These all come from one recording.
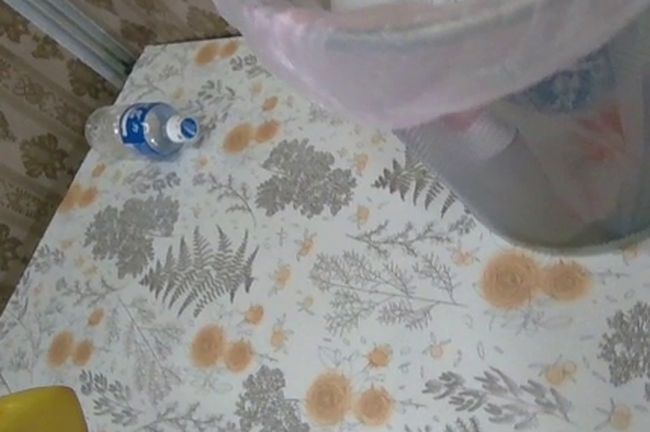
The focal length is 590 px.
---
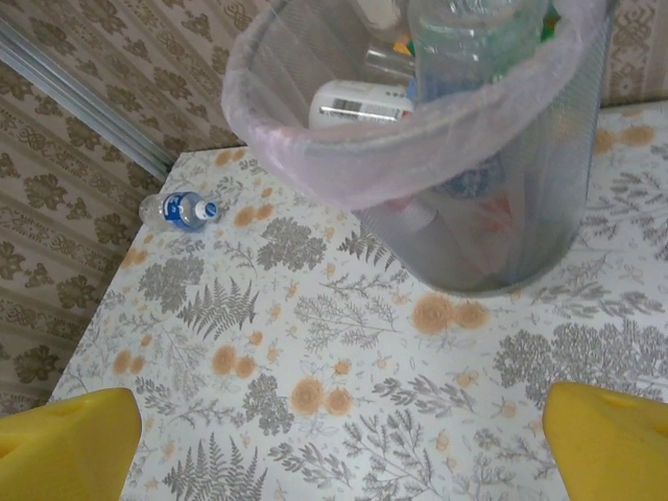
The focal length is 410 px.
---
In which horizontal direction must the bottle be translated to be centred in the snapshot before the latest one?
right
